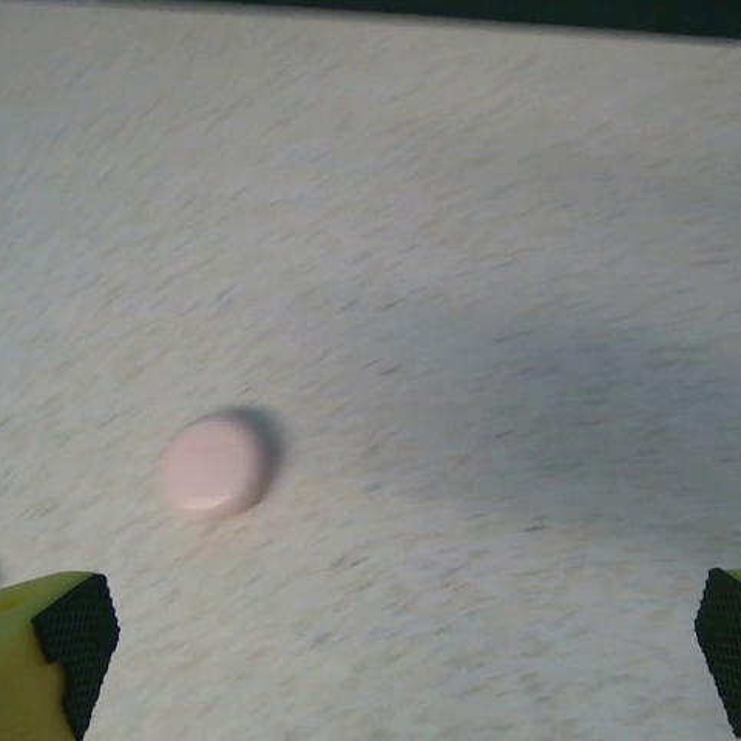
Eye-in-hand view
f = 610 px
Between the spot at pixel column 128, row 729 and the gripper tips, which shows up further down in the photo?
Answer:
The spot at pixel column 128, row 729
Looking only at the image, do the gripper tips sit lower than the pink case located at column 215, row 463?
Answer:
Yes
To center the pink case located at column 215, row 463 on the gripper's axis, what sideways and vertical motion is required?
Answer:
Left 8.5 cm and down 8.7 cm
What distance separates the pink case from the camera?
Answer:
~27.9 cm
